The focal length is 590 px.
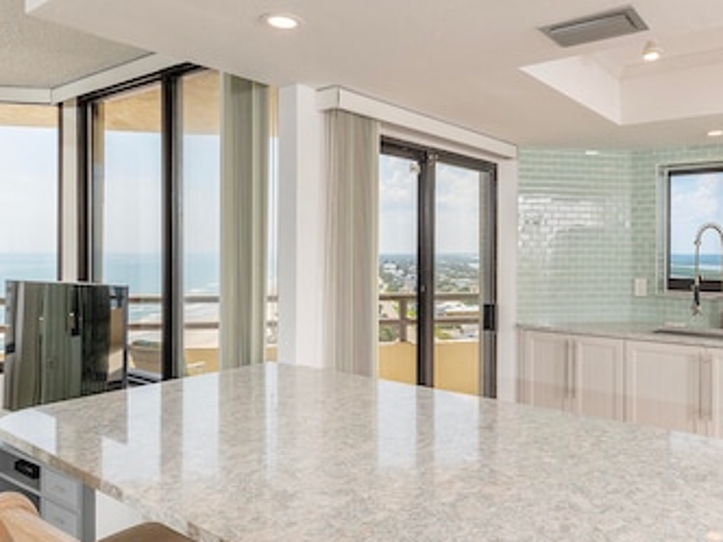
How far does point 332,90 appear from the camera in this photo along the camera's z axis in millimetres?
2721

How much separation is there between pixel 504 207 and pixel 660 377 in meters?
1.64

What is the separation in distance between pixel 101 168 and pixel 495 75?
2.68 m

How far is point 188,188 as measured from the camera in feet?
11.1

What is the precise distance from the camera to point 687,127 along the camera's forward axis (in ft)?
10.8

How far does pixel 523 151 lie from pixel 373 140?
177 centimetres

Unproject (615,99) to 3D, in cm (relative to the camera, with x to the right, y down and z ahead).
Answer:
(153, -103, 331)

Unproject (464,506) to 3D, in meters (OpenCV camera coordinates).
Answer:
(0.20, 0.44, 1.10)

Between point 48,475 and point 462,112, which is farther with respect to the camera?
point 462,112

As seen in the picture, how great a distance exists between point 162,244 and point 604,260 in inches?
118

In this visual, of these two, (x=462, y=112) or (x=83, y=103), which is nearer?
(x=462, y=112)

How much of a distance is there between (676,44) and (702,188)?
1.38 meters

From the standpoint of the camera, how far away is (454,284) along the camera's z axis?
3.98 meters

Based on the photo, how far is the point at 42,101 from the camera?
437 cm

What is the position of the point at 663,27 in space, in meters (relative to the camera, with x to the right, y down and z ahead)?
(0.97, -0.78, 1.75)

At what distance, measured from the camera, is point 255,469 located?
4.38 ft

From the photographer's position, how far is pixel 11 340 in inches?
131

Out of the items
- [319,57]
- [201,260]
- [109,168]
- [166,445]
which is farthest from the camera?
[109,168]

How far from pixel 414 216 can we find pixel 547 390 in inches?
62.9

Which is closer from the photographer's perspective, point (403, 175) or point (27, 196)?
point (403, 175)

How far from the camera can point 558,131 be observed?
3658 mm

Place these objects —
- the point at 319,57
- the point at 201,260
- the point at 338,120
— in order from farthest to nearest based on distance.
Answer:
the point at 201,260 > the point at 338,120 > the point at 319,57

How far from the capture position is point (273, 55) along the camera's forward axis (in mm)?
2311
